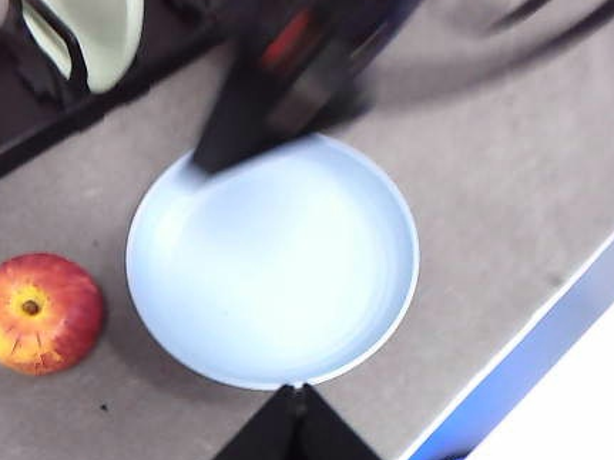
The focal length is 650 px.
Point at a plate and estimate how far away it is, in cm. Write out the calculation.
Location: (274, 267)
Edge pixels: (130, 288), (418, 244)
Size in pixels = √((418 − 130)² + (288 − 244)²) = 291 px
Real size ≈ 19.6 cm
Depth = focal length × real size ÷ size in pixels = 650 × 19.6 ÷ 291 = 43.8 cm
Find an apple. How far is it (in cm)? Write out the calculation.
Location: (36, 315)
Edge pixels: (10, 368), (65, 258)
Size in pixels = √((65 − 10)² + (368 − 258)²) = 123 px
Real size ≈ 7.2 cm
Depth = focal length × real size ÷ size in pixels = 650 × 7.2 ÷ 123 = 38.0 cm
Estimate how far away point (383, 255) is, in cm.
44.9
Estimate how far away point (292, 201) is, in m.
0.474
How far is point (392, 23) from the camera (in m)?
0.259
